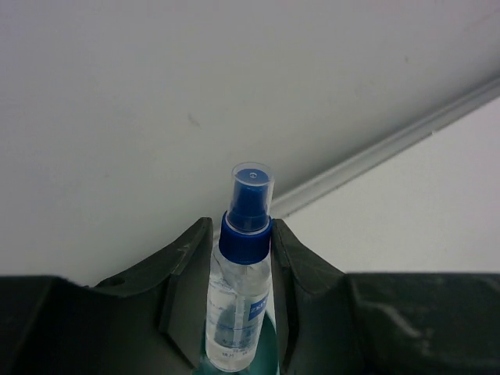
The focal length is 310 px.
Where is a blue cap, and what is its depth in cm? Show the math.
Position in the image: (245, 230)
Endpoints: (228, 211), (269, 215)
Size in pixels = sqrt((269 - 228)^2 + (215 - 211)^2) = 41 px
True size: about 1.9 cm
Distance from the camera = focal length * true size / size in pixels = 310 * 1.9 / 41 = 14.4 cm
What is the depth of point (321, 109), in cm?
51.5
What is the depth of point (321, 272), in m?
0.083
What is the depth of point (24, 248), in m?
0.417
